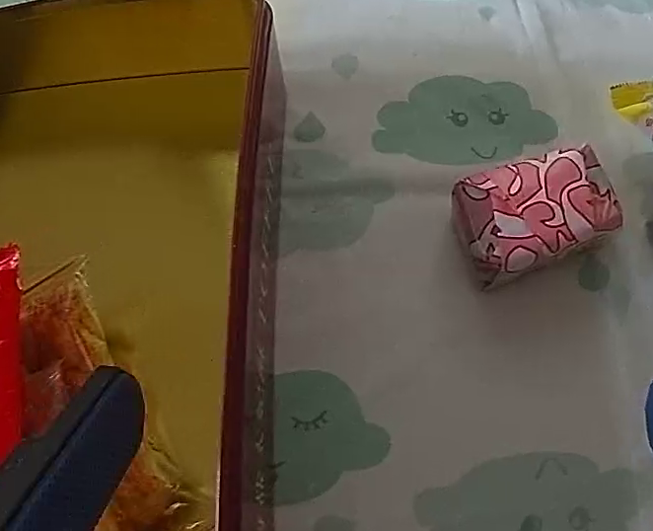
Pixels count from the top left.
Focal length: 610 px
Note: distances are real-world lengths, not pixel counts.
From point 581,182 to point 247,513 it is thirteen centimetres.
The camera sees point 71,108 at a depth of twenty-four centimetres.
From the viewpoint of this photo, point 581,182 is seventeen centimetres away.
Point 60,506 is at a depth of eight centimetres.
The vector from point 413,0 to point 101,249 has a length of seventeen centimetres.
